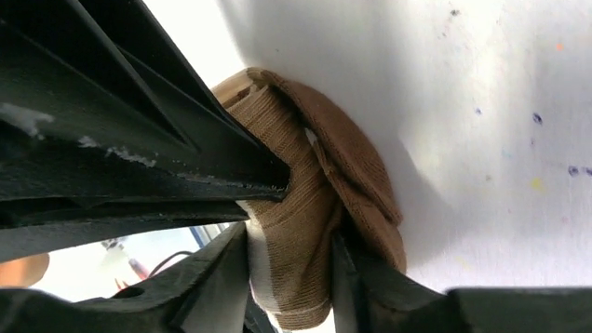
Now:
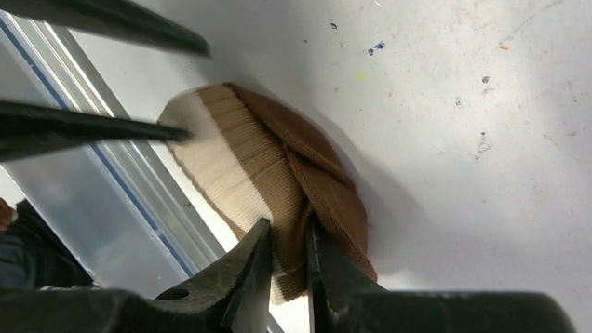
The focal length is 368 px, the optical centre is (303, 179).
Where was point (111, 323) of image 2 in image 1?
on the gripper
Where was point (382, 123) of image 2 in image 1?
[528, 235]
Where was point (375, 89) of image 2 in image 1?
[546, 206]
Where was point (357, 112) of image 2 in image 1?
[502, 211]
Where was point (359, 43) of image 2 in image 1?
[563, 154]
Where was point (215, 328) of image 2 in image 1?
on the gripper
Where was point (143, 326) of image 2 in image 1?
on the gripper
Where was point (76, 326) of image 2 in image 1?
on the gripper
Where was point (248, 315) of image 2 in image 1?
on the gripper
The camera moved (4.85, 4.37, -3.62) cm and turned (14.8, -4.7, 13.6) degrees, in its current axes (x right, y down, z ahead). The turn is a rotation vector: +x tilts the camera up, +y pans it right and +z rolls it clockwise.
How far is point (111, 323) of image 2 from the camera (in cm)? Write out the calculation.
Match in image 1: it moves with the camera, so can't triangulate
Estimated depth ≈ 3.2 cm
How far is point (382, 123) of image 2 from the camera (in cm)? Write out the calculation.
Match in image 1: (528, 235)
Lens distortion: small
With the camera's turn undone = (528, 235) rotated by (-14.8, 4.7, -13.6) degrees = (607, 277)
Disparity in x = 607 - 382 = 225 px
Pixels from centre = 607 - 303 = 304 px
Depth = (focal length × move right - pixels from centre × move ahead) / disparity = (368 × 4.85 - 304 × (-3.62)) / 225 = (1784.8 - (-1100.48)) / 225 = 2885.28 / 225 = 12.8 cm
